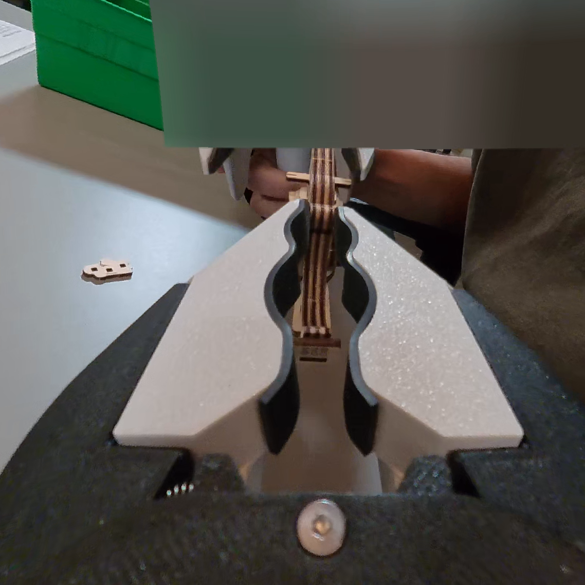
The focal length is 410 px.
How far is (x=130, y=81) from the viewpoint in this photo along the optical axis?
1.314 feet

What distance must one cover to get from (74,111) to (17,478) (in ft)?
1.39

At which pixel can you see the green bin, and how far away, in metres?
(92, 40), 0.376 metres

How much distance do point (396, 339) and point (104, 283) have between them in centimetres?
22.2

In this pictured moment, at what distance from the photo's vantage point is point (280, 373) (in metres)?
0.08

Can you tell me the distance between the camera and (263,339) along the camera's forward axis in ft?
0.28

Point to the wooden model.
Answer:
(318, 233)

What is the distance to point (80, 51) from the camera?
1.261 feet

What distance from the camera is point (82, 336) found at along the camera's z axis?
0.750 feet

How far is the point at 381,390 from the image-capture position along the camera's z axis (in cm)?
7.3

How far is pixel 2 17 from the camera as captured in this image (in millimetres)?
508

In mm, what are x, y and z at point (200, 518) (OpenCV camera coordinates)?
(-11, 27, 56)

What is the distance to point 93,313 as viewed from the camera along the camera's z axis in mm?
241

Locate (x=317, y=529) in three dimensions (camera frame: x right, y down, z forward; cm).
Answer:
(0.4, 2.9, 5.6)
